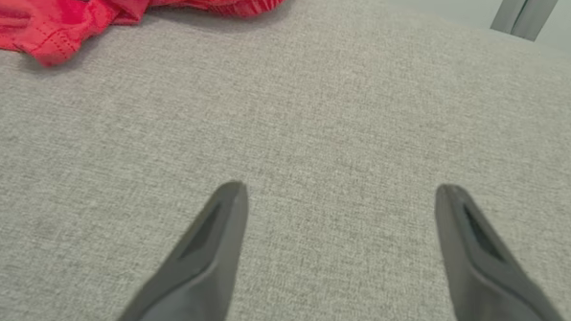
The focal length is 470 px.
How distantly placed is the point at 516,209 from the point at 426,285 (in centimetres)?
7.3

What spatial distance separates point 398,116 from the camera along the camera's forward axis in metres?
0.261

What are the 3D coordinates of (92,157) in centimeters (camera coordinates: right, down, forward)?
(-8.2, -0.1, 20.9)

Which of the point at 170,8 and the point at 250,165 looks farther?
the point at 170,8

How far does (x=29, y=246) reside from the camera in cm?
17.5

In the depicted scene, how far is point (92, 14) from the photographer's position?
27.4 centimetres

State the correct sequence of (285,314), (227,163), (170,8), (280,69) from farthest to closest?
(170,8), (280,69), (227,163), (285,314)

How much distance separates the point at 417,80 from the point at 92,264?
0.214 metres

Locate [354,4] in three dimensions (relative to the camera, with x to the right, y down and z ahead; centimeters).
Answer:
(5.8, -12.9, 38.5)

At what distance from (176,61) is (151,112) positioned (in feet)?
0.154

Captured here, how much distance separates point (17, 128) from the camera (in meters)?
0.216

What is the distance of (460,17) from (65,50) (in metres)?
0.617

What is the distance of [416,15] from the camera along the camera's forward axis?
396 mm

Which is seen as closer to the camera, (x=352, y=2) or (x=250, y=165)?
(x=250, y=165)

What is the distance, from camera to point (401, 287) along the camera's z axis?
7.12 inches

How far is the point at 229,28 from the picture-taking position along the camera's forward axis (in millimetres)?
307

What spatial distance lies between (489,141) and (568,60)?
0.198 m

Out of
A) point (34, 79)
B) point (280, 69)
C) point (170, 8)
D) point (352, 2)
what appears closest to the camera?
point (34, 79)

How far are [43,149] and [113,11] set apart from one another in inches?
4.41

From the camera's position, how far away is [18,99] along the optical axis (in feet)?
0.757

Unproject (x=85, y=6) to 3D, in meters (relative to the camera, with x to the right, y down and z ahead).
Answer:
(-0.116, -0.090, 0.284)

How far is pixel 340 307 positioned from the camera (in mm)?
173

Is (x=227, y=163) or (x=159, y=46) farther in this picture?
(x=159, y=46)
